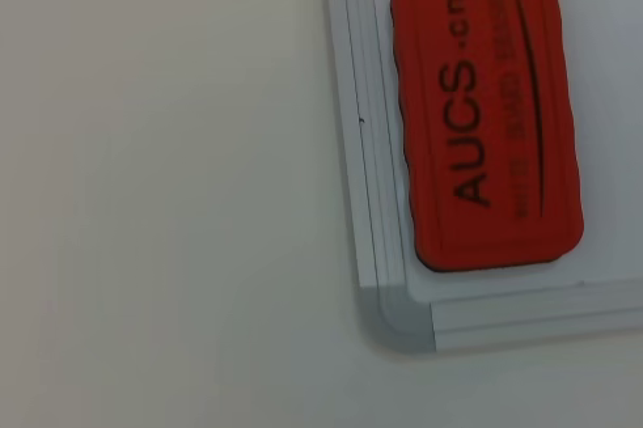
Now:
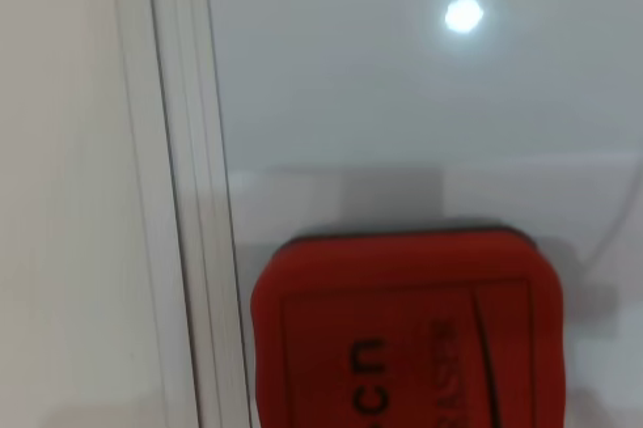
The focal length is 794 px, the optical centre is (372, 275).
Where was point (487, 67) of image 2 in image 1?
out of view
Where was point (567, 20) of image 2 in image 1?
out of view
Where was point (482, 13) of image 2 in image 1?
out of view
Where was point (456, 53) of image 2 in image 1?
out of view
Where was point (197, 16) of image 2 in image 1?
out of view
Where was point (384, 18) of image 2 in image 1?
out of view
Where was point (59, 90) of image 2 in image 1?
out of view
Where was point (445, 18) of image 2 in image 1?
out of view
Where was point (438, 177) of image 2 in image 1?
out of view
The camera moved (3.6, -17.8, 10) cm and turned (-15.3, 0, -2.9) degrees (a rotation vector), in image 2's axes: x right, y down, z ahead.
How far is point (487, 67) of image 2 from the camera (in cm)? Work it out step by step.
Match in image 1: out of view, so can't triangulate
Depth by eye ~ 15.5 cm
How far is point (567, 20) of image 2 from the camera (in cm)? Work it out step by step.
Match in image 1: out of view, so can't triangulate
Depth by eye ~ 15.4 cm
